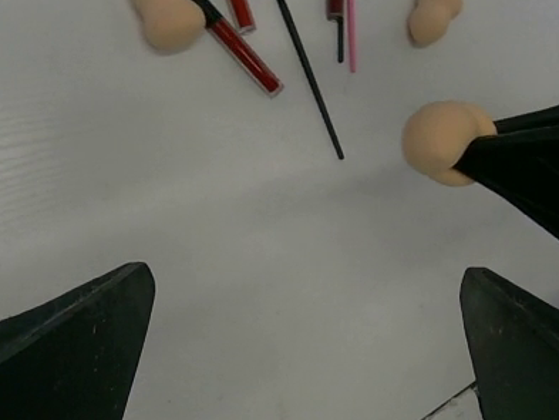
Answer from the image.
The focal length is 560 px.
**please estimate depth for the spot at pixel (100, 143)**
Its depth is about 35.4 centimeters.

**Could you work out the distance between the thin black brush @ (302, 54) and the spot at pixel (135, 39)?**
Around 12.4 centimeters, point to point.

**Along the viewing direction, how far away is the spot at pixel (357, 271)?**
Around 44.4 centimeters.

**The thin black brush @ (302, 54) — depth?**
Approximately 42.3 centimeters.

